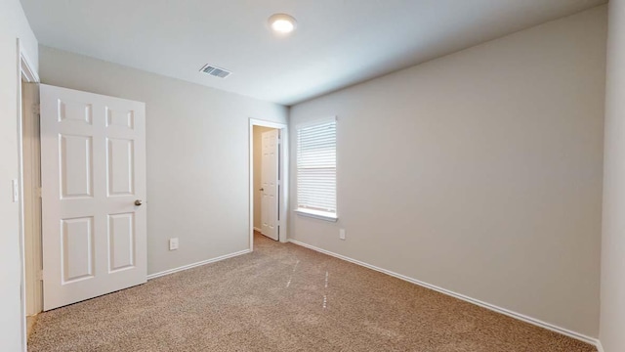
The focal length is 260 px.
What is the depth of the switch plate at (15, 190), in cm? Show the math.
Opposite edges: (14, 179), (15, 202)
Real size ≈ 13.9 cm
Size in pixels = √((15 - 14)² + (202 - 179)²) = 23 px
Distance = focal length × real size / size in pixels = 260 × 13.9 / 23 = 157.1 cm
